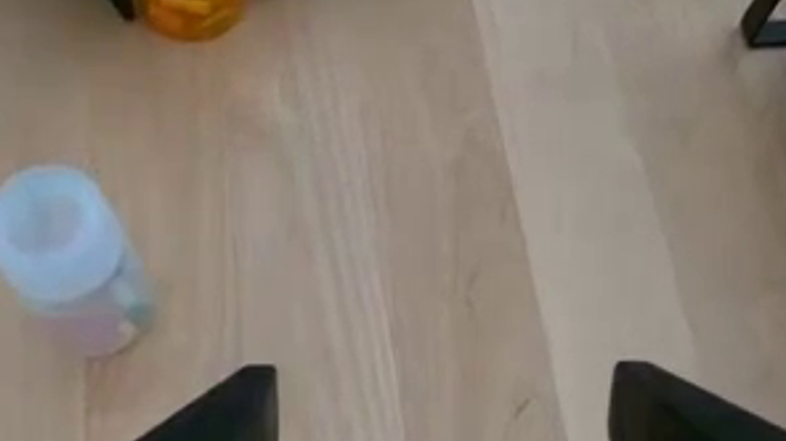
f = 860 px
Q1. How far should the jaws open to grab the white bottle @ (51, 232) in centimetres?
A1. 3.0 cm

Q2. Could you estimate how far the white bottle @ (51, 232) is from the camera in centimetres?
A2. 21.1 cm

